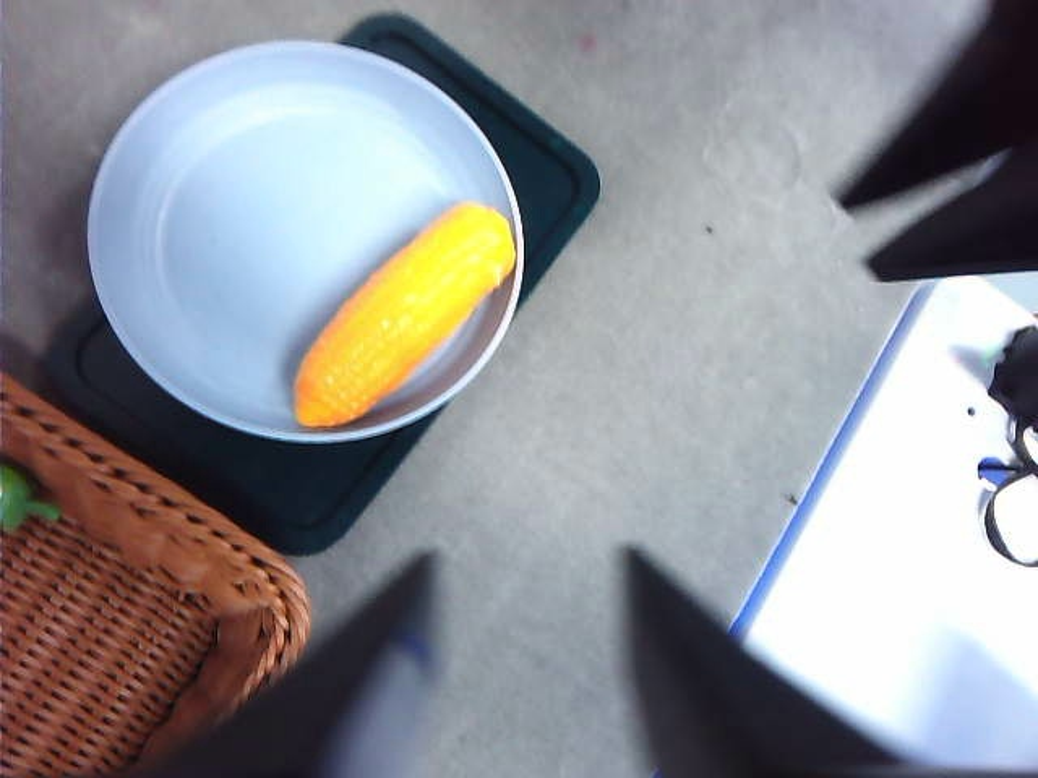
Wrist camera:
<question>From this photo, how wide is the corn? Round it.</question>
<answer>5cm</answer>
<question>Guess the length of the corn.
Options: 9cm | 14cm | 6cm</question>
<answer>14cm</answer>
